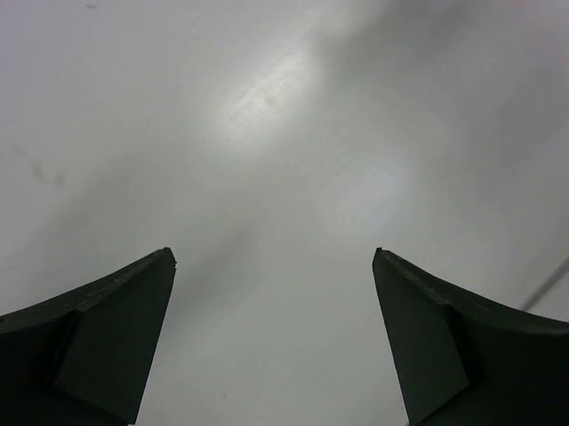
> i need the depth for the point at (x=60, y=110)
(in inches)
about 11.1 inches
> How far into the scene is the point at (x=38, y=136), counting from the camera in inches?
about 11.1 inches
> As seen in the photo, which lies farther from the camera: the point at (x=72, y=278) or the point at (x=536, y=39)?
the point at (x=536, y=39)
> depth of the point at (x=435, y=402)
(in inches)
about 3.5 inches
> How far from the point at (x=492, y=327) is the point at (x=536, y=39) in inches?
about 17.2 inches
